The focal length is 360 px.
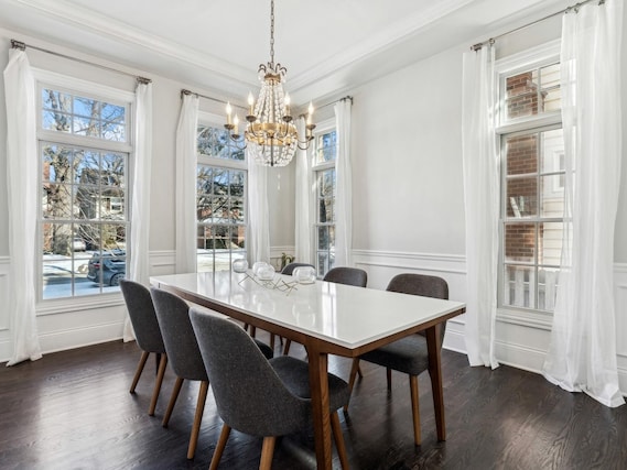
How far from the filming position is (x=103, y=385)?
271 cm

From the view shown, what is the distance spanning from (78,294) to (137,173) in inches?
54.7

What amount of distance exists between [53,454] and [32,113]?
9.61 feet

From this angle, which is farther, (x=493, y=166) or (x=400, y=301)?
(x=493, y=166)

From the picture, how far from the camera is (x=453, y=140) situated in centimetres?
345

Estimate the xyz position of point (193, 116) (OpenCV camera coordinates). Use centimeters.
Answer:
(-144, -142, 431)

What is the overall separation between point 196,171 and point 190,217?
0.60 meters

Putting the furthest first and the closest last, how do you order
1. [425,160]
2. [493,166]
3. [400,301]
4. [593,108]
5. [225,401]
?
[425,160]
[493,166]
[593,108]
[400,301]
[225,401]

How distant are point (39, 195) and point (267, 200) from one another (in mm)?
2500

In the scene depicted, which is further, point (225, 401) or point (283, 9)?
point (283, 9)

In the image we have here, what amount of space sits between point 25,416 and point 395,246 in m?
3.36

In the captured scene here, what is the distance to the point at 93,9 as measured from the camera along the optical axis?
3139 mm

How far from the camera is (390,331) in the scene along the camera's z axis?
1485 millimetres

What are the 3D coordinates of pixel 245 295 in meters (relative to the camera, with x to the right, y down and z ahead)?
(-0.42, 0.38, 2.24)

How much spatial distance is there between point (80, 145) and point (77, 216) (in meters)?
0.72

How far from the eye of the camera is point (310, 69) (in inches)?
168

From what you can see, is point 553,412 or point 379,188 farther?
point 379,188

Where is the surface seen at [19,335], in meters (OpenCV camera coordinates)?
(-2.60, 0.89, 3.20)

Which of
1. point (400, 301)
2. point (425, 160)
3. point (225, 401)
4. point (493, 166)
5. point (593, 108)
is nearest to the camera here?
point (225, 401)

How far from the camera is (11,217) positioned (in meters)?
3.18

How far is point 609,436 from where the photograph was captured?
2.00 meters

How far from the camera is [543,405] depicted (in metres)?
2.36

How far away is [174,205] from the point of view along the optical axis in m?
4.26
